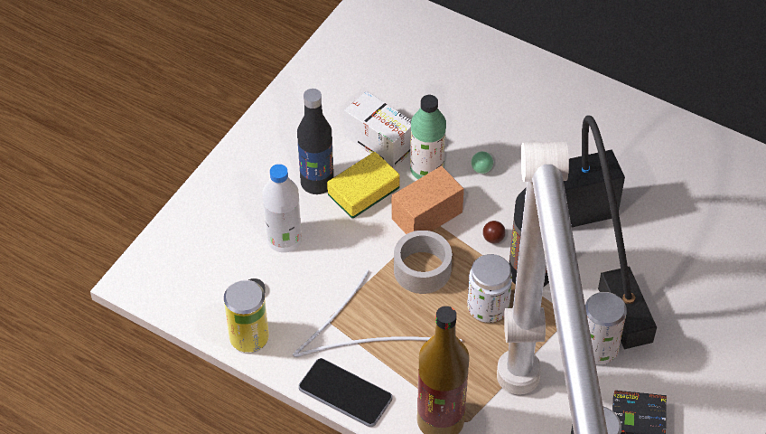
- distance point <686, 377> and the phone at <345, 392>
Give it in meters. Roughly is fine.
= 0.6
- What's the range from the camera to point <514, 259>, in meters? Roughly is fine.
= 2.7
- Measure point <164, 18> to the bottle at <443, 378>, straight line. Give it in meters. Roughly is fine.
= 2.0
